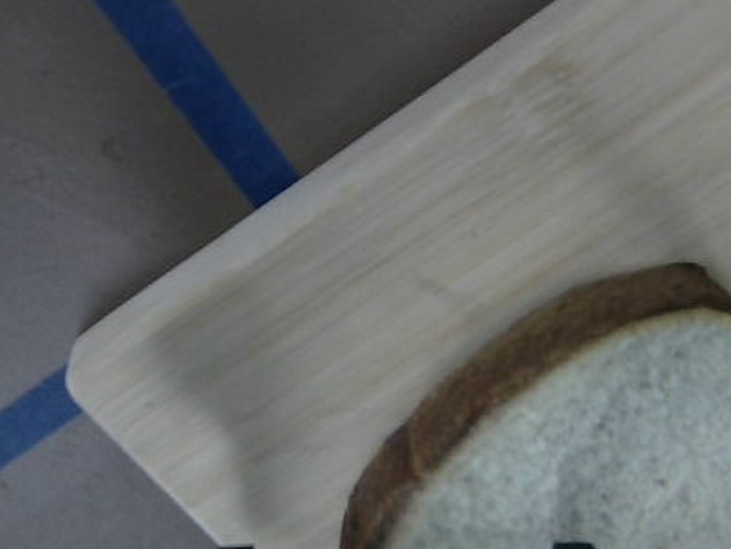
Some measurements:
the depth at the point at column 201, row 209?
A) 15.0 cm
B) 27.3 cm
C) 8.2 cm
A
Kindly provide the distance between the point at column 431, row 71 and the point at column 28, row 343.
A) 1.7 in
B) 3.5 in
B
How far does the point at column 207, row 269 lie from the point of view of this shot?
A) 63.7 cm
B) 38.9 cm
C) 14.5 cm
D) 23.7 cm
C
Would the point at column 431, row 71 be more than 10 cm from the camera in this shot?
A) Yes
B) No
A
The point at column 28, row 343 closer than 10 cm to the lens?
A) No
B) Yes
A
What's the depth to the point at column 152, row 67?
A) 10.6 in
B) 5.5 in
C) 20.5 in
B
